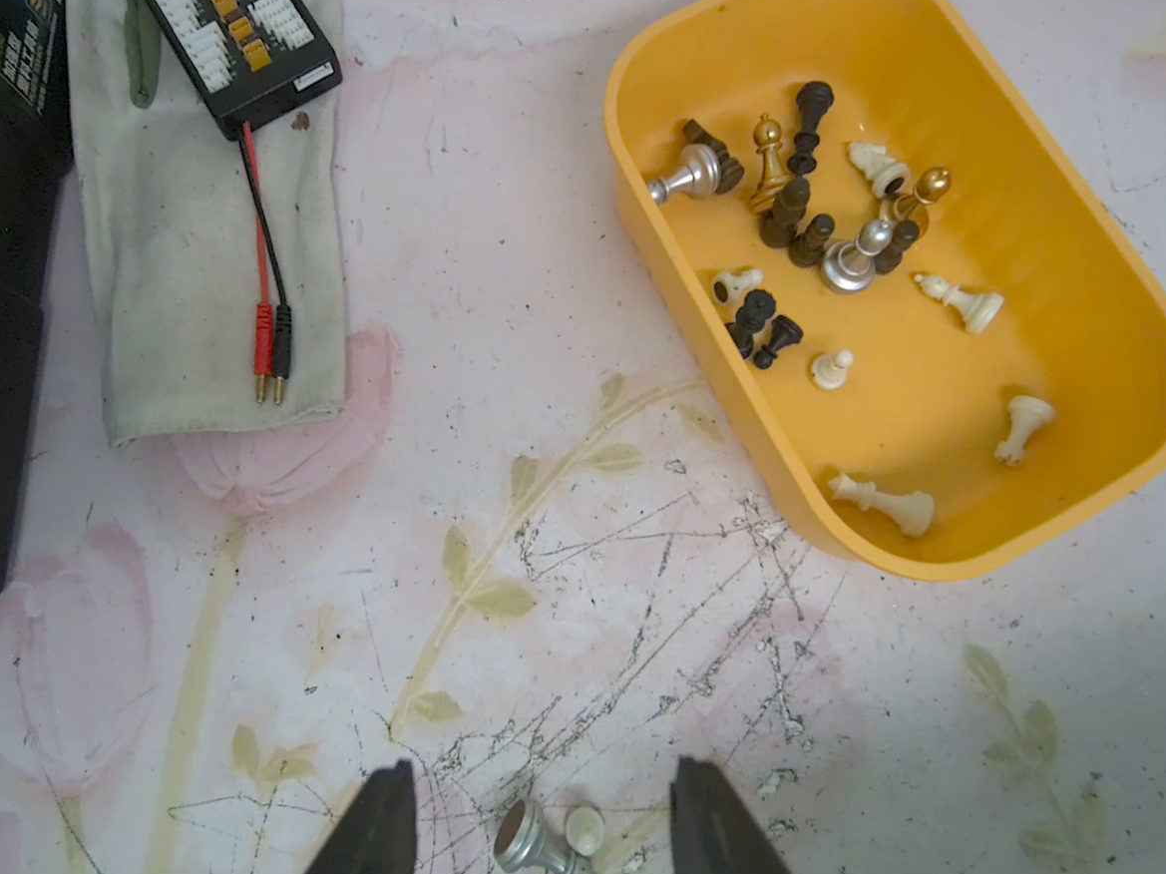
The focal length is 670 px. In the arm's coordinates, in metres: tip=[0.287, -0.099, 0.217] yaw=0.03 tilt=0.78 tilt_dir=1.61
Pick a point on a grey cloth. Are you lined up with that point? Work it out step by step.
Grey cloth: pixel (162, 174)
Going straight down, the gripper lands at: (553, 706)
Offset right in the picture ≈ -0.188 m
Offset up in the picture ≈ 0.230 m
Picture right, in the arm's axes = (cos(yaw), sin(yaw)) = (cos(0.03), sin(0.03)) = (1.000, 0.030)
Picture up, in the arm's axes = (-sin(yaw), cos(yaw)) = (-0.030, 1.000)
Move = offset right · picture right + offset up · picture up = -0.188 · (1.000, 0.030) + 0.230 · (-0.030, 1.000) = (-0.195, 0.224) m
Target = tip + move = (0.287, -0.099) + (-0.195, 0.224) = (0.092, 0.125) m
Distance to move = √((-0.195)² + 0.224²) = 0.297 m
Lined up (within 0.02 m)? 0.297 ≥ 0.02, so no
